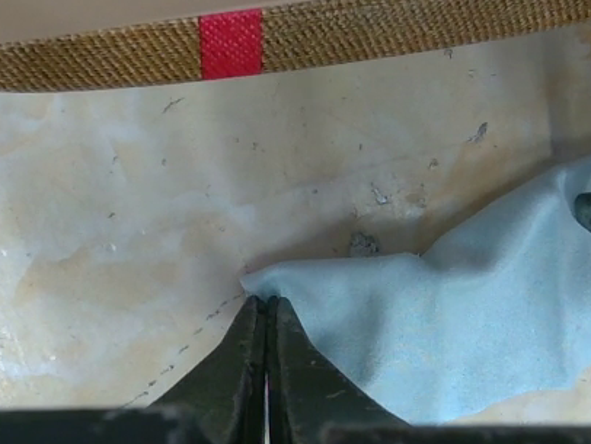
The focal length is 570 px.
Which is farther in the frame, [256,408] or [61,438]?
[256,408]

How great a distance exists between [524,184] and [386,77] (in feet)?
0.163

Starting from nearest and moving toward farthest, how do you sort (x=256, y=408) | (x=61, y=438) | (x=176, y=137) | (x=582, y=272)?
(x=61, y=438)
(x=256, y=408)
(x=176, y=137)
(x=582, y=272)

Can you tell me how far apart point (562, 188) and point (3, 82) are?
0.138m

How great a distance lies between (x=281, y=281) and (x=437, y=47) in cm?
7.4

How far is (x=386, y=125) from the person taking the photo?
0.486 feet

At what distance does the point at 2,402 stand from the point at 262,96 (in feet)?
0.340

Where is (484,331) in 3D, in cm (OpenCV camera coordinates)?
(5.4, 3.1, 16.4)

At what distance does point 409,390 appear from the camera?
0.537 ft

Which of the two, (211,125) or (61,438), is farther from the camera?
(211,125)

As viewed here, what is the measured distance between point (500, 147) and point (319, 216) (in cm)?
5.2

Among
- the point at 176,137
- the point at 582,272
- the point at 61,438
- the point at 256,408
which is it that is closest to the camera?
the point at 61,438

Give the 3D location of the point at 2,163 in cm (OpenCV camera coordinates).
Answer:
(-6.9, -1.4, 13.0)

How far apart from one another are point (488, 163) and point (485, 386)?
6.6cm

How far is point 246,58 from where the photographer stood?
3.43 inches

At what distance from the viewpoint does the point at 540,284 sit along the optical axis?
0.163 metres

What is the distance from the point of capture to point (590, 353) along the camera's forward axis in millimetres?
174

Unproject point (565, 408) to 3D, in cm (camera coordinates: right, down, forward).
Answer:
(8.5, 5.9, 18.1)

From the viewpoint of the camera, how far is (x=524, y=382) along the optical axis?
0.564 ft

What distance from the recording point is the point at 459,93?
150 millimetres

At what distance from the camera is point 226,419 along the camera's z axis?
0.241 feet

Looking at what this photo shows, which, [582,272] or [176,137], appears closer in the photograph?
[176,137]

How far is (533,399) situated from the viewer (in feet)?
0.583
